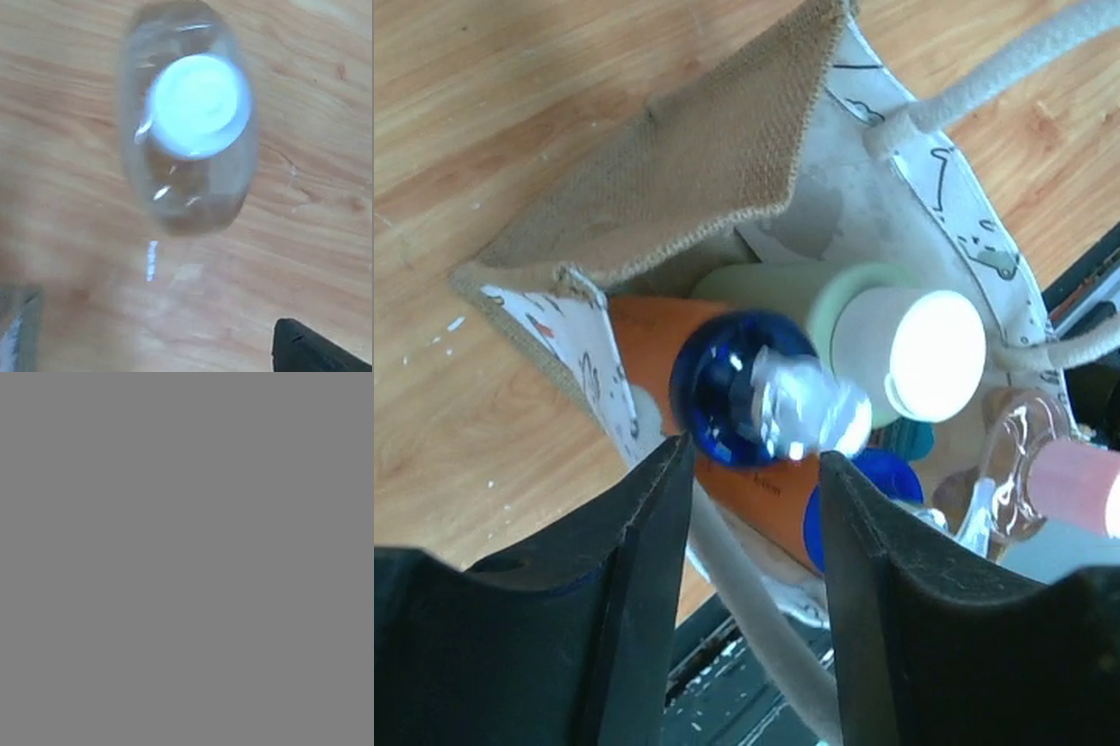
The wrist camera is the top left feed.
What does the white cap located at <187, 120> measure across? 3.0 centimeters
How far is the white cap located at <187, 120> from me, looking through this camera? 16.4 centimeters
